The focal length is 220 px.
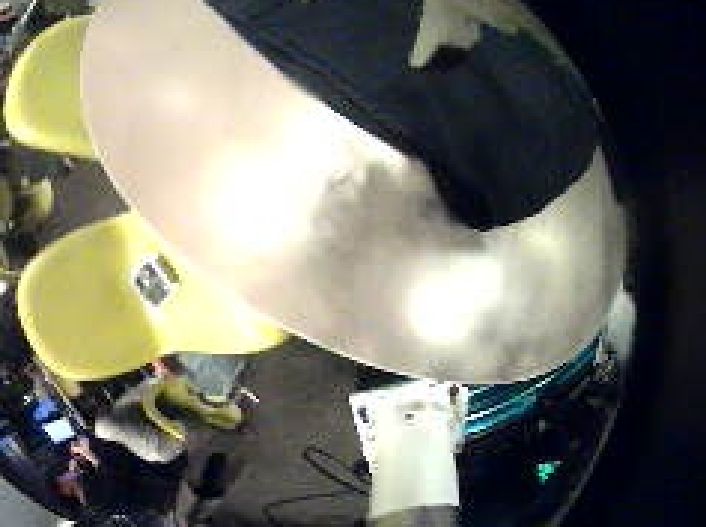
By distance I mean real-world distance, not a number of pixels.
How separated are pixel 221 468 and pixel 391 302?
154.5 cm

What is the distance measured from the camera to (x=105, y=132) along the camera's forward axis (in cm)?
11.7

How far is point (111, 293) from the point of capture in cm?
39.6

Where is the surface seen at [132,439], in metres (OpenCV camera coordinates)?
(-0.830, 0.794, 0.446)

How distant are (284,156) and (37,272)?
0.687 metres

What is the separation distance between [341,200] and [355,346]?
105 millimetres

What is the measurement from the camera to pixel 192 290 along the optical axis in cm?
48.6

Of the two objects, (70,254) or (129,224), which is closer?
(70,254)

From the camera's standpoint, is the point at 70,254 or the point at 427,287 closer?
the point at 427,287

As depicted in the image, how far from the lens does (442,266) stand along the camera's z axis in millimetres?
159

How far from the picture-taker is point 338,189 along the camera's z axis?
0.479 ft

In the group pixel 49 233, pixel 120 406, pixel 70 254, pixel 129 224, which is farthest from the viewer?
pixel 49 233

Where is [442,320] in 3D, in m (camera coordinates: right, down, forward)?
(0.066, 0.038, 0.167)

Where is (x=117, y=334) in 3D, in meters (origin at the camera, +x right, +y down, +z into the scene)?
(-0.657, 0.216, 0.376)

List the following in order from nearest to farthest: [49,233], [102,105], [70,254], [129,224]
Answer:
[102,105]
[70,254]
[129,224]
[49,233]

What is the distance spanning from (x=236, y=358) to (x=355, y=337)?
3.334 ft

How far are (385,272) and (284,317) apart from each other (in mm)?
81

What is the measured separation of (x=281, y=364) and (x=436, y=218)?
117.7 centimetres

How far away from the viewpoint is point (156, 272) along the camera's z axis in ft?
1.482

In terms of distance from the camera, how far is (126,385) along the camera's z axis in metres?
0.955

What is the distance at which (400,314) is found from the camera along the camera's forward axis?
0.541 ft

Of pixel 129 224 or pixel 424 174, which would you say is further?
pixel 129 224

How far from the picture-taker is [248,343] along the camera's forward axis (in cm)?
50.7
